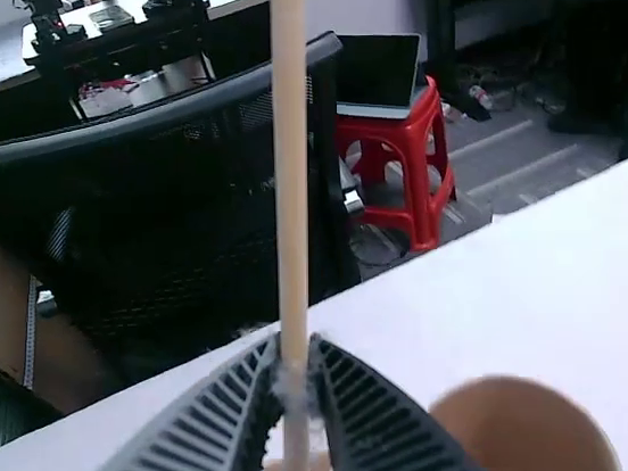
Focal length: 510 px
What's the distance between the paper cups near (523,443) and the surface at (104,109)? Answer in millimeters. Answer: 1099 millimetres.
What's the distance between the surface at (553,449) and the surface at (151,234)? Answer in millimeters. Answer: 559 millimetres.
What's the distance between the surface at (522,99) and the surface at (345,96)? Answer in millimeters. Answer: 998 millimetres.
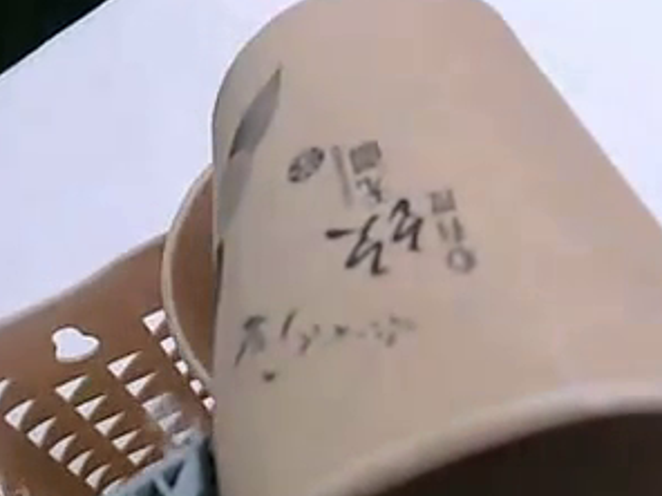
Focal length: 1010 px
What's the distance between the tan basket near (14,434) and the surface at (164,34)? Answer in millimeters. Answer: 255 millimetres.
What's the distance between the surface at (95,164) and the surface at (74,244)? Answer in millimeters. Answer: 41 millimetres.
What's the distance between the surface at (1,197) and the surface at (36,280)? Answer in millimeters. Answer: 49 millimetres.
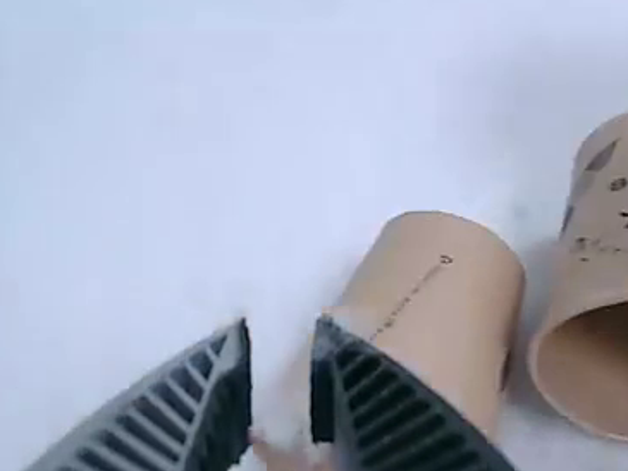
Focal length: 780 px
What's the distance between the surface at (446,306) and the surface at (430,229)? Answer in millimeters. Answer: 31 millimetres.
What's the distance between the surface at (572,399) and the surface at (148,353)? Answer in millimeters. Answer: 166 millimetres.
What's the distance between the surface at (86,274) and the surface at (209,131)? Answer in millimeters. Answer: 91 millimetres.
